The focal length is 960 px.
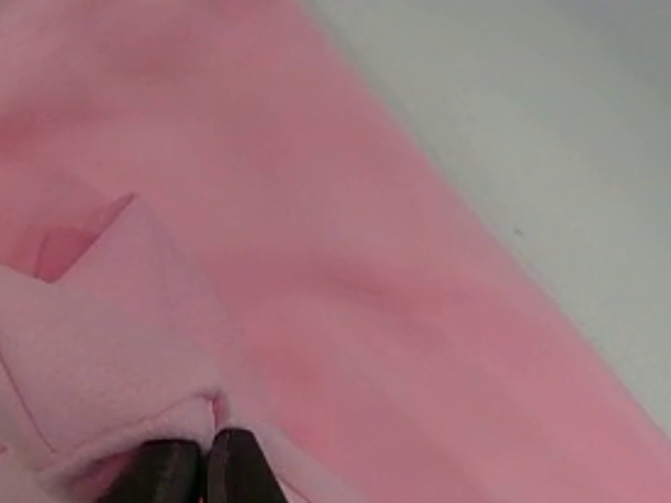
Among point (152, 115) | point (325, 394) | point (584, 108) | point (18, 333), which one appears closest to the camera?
point (18, 333)

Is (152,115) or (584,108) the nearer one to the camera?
(152,115)

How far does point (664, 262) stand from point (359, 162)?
0.137 m

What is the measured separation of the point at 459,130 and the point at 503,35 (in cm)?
3.6

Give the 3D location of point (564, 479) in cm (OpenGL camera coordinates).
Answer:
(7.5, -7.6, -31.9)

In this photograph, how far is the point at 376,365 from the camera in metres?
0.283

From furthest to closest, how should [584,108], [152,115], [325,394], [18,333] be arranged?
1. [584,108]
2. [325,394]
3. [152,115]
4. [18,333]

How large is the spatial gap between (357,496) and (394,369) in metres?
0.039

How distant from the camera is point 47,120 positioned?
23.7 centimetres

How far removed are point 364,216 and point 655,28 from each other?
143mm

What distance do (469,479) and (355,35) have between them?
14.0cm

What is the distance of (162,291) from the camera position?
24.1 cm

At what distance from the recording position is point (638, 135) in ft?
1.152

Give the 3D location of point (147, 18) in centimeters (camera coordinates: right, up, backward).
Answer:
(-4.9, 6.0, -25.1)

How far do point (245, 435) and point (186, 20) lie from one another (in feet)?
0.502

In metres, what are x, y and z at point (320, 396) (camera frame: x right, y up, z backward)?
(-0.005, -0.042, -0.272)

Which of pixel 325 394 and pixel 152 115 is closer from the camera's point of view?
pixel 152 115

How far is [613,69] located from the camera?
1.133ft

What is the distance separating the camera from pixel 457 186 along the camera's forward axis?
1.018 ft

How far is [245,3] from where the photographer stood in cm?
26.5

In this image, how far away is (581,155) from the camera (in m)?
0.338

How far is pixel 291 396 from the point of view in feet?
0.876
